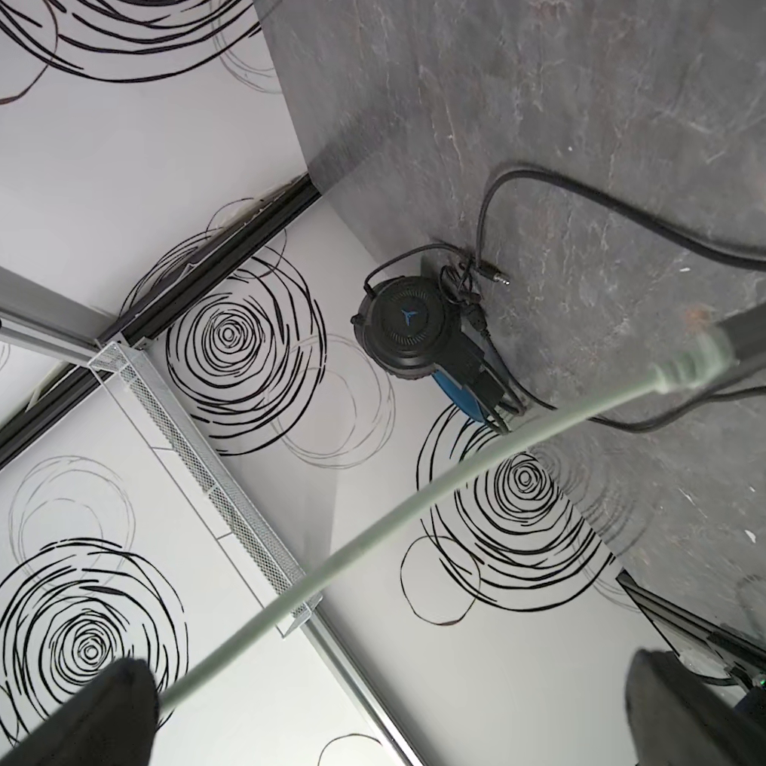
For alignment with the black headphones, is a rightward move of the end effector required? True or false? True.
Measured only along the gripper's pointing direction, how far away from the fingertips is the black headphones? 41.6 centimeters.
